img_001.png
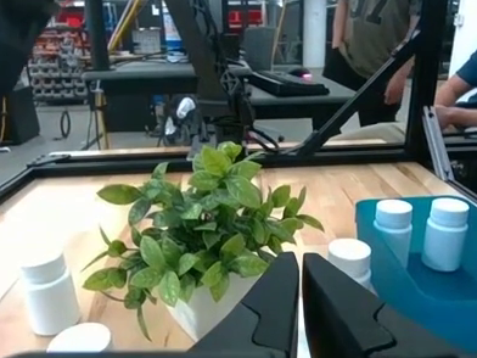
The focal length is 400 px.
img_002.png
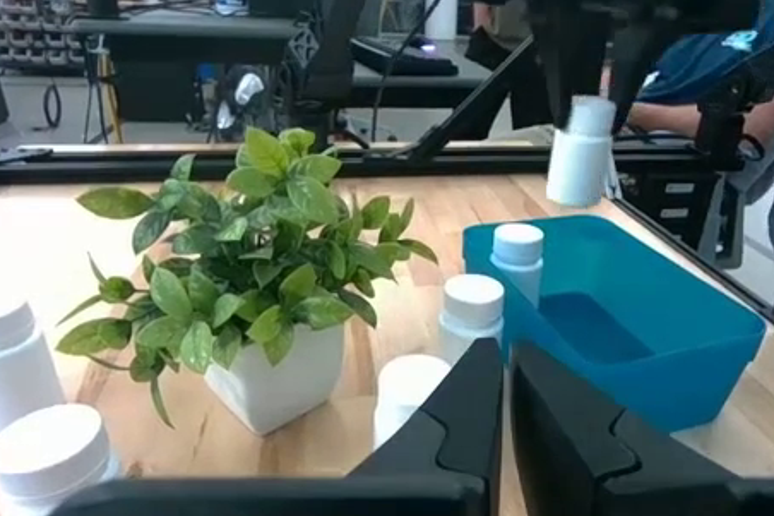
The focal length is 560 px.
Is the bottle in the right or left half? left
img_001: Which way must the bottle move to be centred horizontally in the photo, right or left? left
